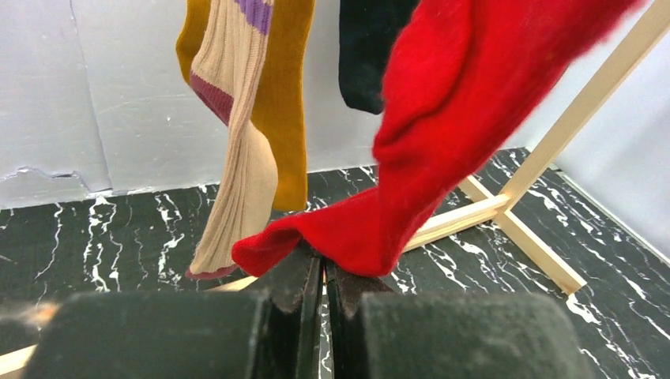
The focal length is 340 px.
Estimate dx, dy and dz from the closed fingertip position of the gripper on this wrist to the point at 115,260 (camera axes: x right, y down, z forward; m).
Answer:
(-0.198, 0.046, 0.169)

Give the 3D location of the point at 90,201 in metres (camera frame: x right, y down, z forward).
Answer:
(-0.252, 0.009, 0.357)

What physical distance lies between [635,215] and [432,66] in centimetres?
75.5

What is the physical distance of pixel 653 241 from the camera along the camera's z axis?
1.916 feet

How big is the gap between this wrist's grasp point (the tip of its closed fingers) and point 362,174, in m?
0.36

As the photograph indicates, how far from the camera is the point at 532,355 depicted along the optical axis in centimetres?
3.0

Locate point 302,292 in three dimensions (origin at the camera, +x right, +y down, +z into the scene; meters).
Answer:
(-0.006, 0.023, 0.077)

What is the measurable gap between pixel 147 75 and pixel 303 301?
317mm

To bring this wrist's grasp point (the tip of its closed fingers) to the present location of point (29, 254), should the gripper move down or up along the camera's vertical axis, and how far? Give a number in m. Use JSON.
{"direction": "down", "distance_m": 0.038}

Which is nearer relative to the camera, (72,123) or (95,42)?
(95,42)

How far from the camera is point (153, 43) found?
0.29 meters

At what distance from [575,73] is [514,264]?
392mm

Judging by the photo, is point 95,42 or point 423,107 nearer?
point 423,107

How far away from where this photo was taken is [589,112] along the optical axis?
36.6cm

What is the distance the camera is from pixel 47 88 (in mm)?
285

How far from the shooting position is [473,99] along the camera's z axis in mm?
63

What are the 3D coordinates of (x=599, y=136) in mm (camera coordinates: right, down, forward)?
(512, -107, 639)

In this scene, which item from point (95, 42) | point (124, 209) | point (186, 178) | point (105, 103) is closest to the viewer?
point (95, 42)

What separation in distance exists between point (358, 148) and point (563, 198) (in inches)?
14.99

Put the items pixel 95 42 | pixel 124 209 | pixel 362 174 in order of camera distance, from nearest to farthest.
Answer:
pixel 95 42 < pixel 124 209 < pixel 362 174

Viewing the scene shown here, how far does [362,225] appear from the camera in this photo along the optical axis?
0.291 ft

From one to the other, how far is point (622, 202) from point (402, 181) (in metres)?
0.75

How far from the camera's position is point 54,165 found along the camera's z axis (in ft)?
1.08

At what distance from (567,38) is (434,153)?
28mm

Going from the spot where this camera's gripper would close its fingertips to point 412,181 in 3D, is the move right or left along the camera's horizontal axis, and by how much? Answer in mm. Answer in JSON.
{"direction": "right", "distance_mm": 21}

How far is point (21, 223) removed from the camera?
323 mm

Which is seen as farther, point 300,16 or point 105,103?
point 105,103
